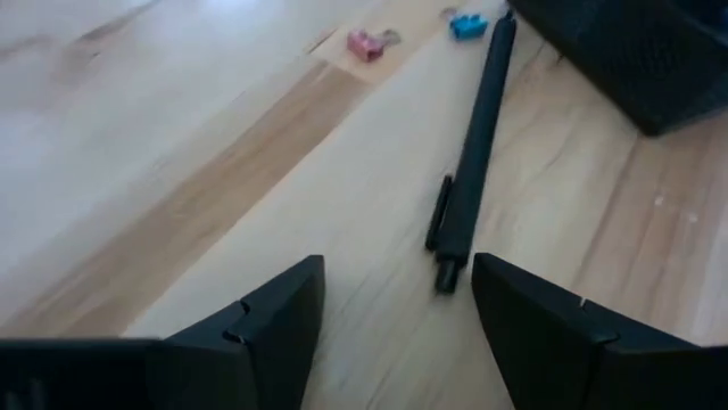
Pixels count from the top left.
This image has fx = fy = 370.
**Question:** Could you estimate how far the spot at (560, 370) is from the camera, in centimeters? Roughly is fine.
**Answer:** 7 cm.

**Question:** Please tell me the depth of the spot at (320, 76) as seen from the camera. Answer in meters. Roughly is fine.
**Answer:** 0.16 m, roughly.

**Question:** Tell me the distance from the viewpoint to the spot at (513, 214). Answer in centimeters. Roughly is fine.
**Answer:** 13 cm, roughly.

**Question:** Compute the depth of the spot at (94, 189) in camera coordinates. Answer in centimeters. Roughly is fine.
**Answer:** 13 cm.

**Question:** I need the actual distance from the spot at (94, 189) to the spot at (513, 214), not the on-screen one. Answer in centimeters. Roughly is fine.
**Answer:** 15 cm

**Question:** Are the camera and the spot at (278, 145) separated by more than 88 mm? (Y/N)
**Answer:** Y

